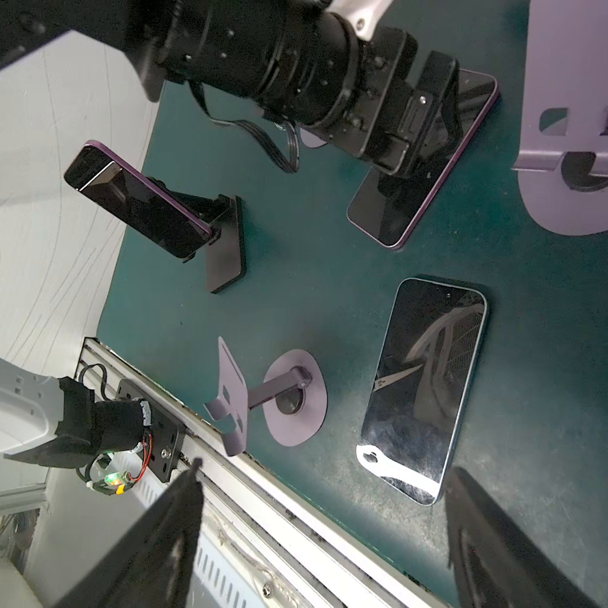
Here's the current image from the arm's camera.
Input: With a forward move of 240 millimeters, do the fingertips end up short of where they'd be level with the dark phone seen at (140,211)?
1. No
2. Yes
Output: 2
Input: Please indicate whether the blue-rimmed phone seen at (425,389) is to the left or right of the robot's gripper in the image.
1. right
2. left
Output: 1
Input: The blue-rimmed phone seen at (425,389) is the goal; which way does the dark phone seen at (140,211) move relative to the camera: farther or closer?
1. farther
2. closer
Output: 2
